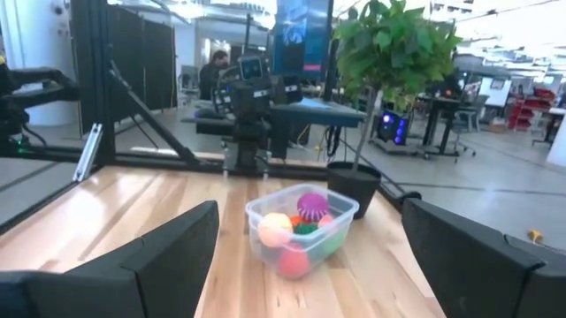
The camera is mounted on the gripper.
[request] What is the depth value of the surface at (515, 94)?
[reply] I'd estimate 5.30 meters.
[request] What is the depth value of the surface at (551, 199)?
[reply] I'd estimate 3.37 meters.
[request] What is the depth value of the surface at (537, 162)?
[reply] I'd estimate 5.04 meters.
